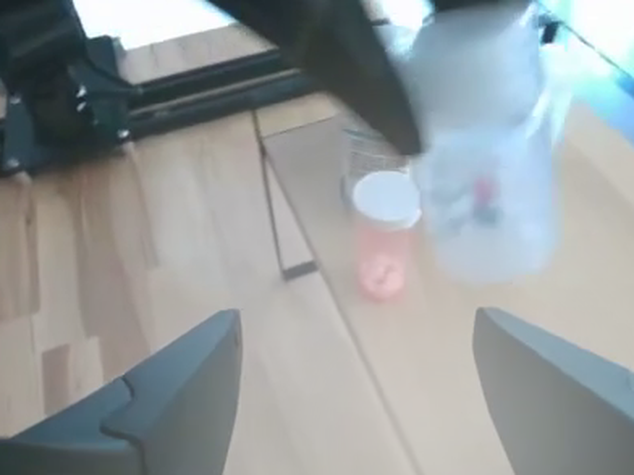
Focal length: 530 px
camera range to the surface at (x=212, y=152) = 52.8 centimeters.
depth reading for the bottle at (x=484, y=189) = 13.5 centimeters.
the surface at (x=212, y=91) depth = 57.3 centimeters.
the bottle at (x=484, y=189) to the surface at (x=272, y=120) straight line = 44.3 centimeters.
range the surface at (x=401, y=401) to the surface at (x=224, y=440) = 13.7 centimeters.
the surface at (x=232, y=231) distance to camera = 46.2 centimeters.
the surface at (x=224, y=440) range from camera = 9.0 centimeters.
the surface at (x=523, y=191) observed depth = 13.8 centimeters.
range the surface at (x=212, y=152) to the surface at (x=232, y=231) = 10.9 centimeters.
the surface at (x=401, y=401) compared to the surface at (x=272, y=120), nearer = The surface at (x=401, y=401).
